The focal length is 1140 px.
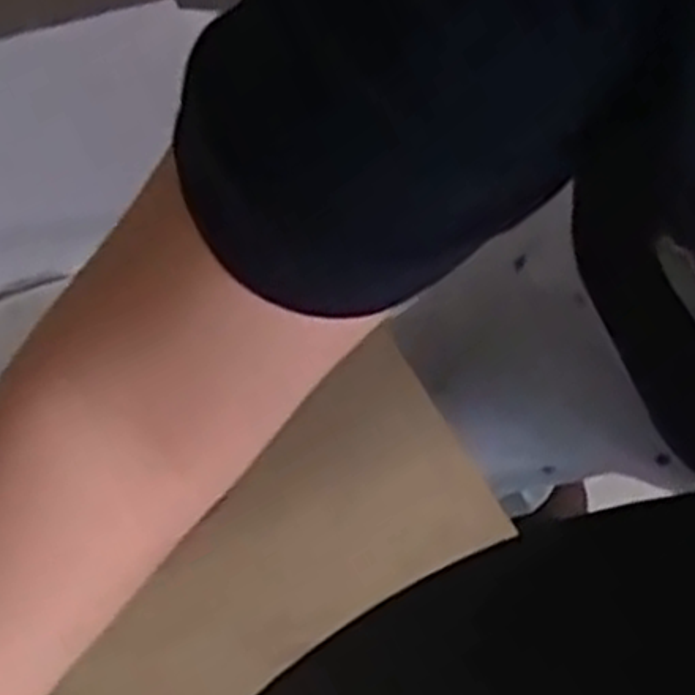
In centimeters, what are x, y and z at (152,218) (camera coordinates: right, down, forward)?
(-5.9, -3.9, 34.9)

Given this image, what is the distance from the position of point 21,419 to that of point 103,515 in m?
0.04

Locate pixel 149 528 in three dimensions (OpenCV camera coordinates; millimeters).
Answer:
(-65, 60, 375)

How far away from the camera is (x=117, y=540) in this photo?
371 mm

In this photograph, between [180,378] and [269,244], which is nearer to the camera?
[269,244]

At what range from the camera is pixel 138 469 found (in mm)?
362

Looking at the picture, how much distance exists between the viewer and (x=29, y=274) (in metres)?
0.72

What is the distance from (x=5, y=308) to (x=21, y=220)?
8.4cm

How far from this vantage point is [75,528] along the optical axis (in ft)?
1.18

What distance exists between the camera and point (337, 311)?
0.32 meters

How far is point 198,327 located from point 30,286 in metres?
0.39

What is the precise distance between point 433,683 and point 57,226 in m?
0.39

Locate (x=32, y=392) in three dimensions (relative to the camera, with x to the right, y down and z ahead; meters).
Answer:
(-0.097, 0.014, 0.356)

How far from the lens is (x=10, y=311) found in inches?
27.36

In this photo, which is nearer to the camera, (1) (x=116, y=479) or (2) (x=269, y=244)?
(2) (x=269, y=244)

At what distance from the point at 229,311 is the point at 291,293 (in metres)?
0.04

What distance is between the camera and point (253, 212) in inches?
12.28

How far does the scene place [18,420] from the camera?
355 millimetres

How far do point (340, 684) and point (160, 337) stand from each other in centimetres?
26.5

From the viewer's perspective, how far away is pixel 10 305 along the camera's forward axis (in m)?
0.70
